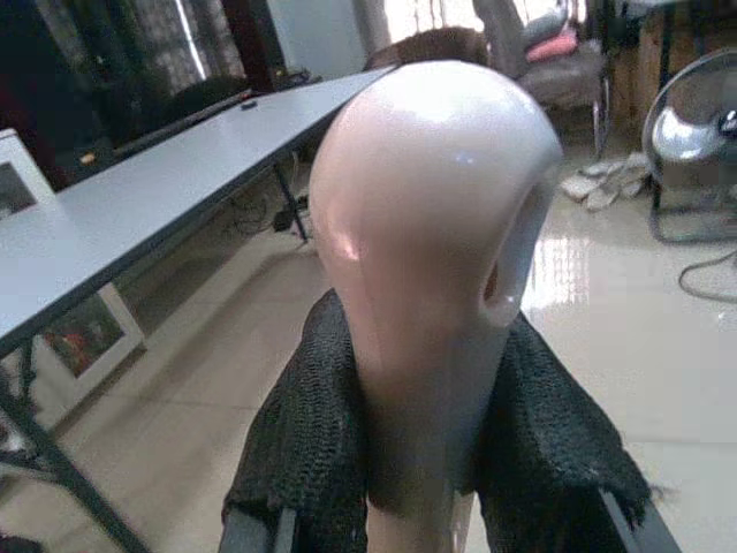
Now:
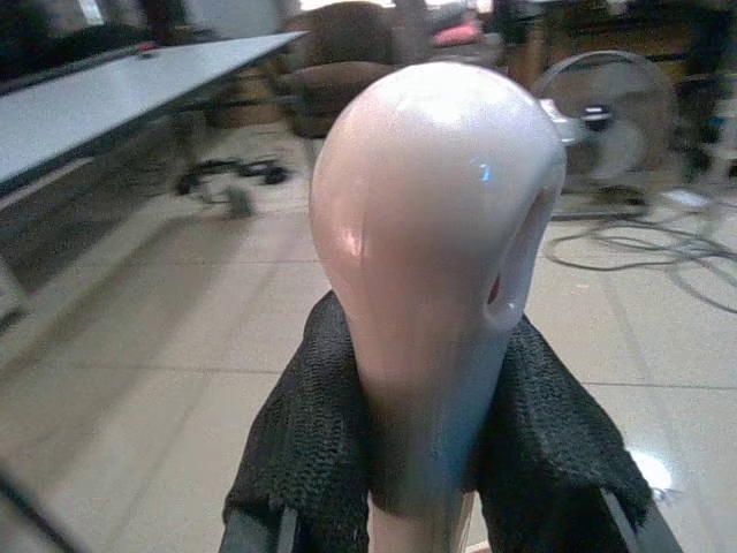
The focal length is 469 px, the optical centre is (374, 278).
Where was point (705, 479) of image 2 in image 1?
out of view
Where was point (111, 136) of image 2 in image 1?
[218, 191]
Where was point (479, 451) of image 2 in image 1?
on the gripper
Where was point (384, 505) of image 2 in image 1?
on the gripper
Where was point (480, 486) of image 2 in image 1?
on the gripper
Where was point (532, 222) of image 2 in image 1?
on the gripper
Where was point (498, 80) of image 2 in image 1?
on the gripper
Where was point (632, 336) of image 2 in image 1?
out of view
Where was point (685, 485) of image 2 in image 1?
out of view
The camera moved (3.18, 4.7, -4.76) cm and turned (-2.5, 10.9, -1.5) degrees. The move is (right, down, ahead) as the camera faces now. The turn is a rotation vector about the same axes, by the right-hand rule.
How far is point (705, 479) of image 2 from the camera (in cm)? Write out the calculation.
In image 1: out of view, so can't triangulate
Depth by eye ~ 79.7 cm
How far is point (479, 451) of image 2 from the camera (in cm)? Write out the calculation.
In image 1: it moves with the camera, so can't triangulate
Depth by eye ~ 7.2 cm
